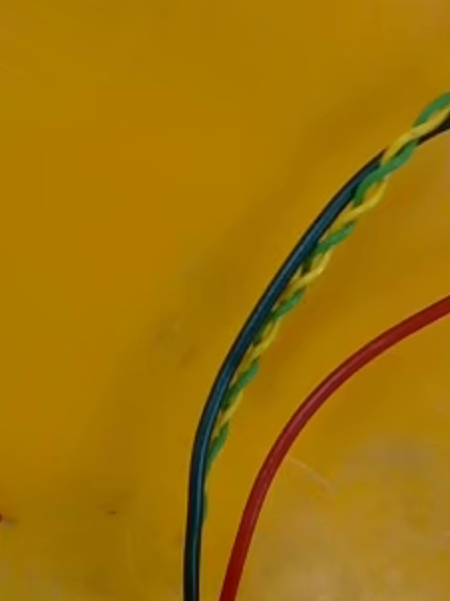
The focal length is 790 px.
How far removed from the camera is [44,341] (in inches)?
4.10

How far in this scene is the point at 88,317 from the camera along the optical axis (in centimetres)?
10.4

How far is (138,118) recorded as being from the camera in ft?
0.322

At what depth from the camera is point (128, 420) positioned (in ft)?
0.352

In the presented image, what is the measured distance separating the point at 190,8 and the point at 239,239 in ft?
0.094

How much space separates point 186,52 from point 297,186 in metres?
0.021

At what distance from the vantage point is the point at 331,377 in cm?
10.7

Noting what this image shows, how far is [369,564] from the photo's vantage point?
0.375 ft

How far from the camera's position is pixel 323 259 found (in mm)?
103

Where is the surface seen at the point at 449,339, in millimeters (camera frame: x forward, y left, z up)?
(107, -30, -5)

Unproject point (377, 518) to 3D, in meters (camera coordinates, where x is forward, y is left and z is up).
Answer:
(0.113, -0.022, -0.031)

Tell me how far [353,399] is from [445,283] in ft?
0.065

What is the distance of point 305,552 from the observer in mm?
113

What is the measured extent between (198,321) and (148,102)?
0.094 feet

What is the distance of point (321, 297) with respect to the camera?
0.105m

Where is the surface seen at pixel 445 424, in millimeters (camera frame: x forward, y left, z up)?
(110, -31, -17)

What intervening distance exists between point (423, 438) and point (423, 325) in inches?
0.65
